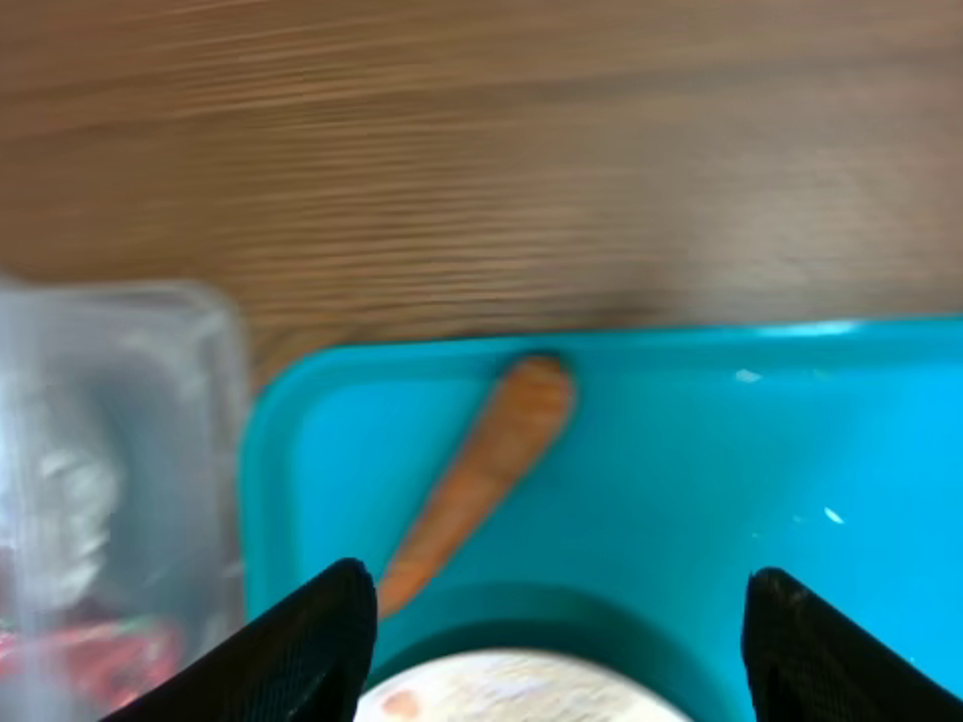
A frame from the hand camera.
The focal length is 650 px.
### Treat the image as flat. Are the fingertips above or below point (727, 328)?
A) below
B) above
A

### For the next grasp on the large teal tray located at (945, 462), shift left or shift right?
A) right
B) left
A

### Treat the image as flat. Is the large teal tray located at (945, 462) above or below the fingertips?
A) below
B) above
B

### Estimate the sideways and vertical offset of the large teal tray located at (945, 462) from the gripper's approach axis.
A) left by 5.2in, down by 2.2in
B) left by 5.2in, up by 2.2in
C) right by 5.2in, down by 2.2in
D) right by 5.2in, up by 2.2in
C

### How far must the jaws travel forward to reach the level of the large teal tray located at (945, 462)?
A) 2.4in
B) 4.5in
B

